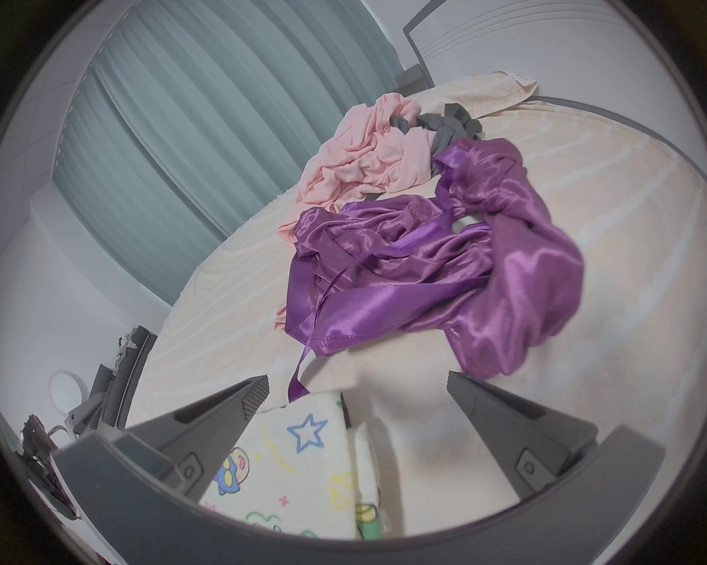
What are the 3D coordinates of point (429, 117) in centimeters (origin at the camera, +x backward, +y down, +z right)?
(-23.4, -26.6, 12.3)

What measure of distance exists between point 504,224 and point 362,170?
0.252 metres

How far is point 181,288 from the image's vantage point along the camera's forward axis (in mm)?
1673

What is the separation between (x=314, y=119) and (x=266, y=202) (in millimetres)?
659

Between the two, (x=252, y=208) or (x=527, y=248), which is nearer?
(x=527, y=248)

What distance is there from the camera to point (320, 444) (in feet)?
0.300

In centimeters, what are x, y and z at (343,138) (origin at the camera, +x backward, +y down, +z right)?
(-28.5, -25.2, -1.6)

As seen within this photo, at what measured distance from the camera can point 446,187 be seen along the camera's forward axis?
0.615 ft

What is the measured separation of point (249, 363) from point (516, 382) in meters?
0.256

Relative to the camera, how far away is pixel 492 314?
6.7 centimetres

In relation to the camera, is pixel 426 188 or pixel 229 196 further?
pixel 229 196

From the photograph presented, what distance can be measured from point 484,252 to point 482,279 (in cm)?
1.4

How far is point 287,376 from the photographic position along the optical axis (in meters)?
0.166

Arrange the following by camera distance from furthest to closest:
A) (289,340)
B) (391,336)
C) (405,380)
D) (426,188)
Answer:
(426,188), (289,340), (391,336), (405,380)

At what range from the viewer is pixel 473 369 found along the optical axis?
0.280 ft

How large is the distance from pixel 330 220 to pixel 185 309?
815 mm

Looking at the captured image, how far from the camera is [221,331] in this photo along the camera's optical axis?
30.0 cm

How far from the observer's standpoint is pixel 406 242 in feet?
0.440

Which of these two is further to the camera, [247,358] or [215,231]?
[215,231]

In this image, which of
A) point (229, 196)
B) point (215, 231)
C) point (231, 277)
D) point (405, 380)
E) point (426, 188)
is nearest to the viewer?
point (405, 380)

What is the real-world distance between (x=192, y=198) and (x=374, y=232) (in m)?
1.688

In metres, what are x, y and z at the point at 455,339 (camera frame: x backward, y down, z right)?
(-0.110, 0.036, 0.065)

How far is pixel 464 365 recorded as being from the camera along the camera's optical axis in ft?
0.323
